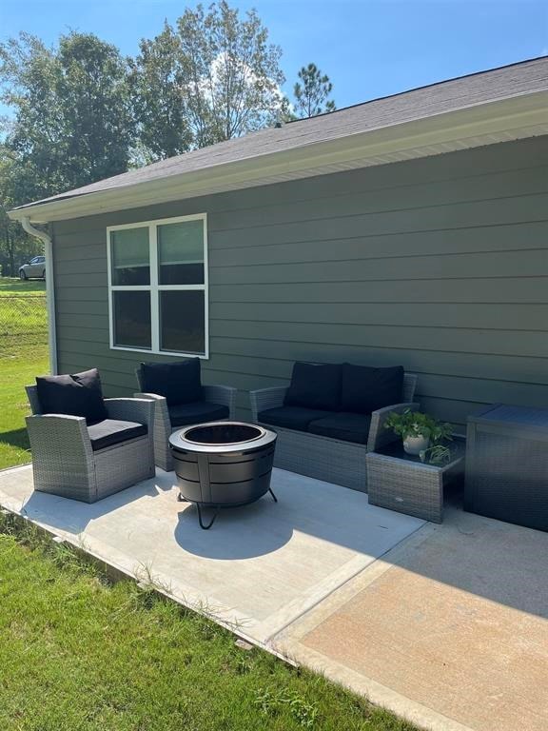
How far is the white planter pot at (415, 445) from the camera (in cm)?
351.4
